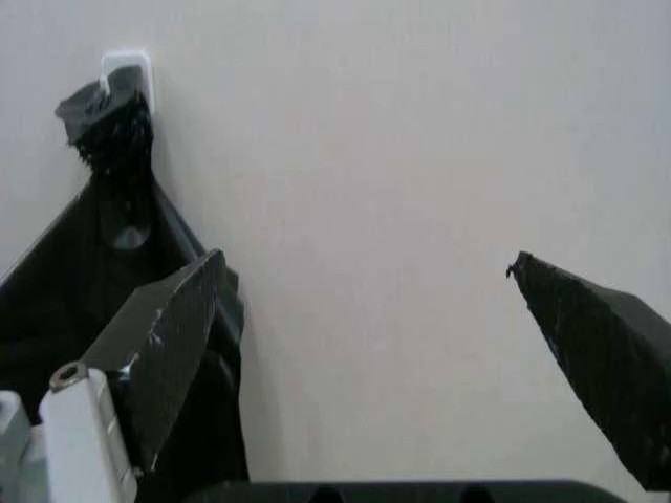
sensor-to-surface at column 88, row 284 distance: 34.5 cm
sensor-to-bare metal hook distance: no bare metal hook in this image
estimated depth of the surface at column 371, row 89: 33.6 cm
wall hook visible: YES
